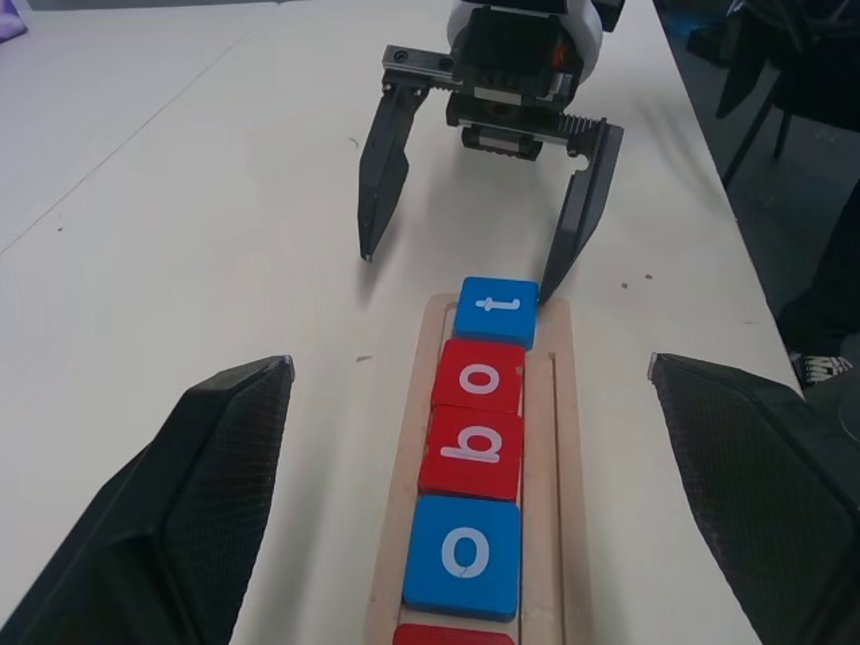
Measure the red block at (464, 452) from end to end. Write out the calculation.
Physical span ≈ 3.0 cm
Edges: (426, 448), (521, 459)
Span in the image = sqrt((521 - 426)^2 + (459 - 448)^2) = 96 px
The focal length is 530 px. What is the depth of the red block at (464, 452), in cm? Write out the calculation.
Distance from the camera = focal length * physical span / span in the image = 530 * 3.0 / 96 = 16.6 cm
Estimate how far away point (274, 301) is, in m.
0.242
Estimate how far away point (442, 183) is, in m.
0.301
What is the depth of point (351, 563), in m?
0.159
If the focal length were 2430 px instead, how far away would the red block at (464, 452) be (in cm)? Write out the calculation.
Distance from the camera = focal length * physical span / span in the image = 2430 * 3.0 / 96 = 75.9 cm
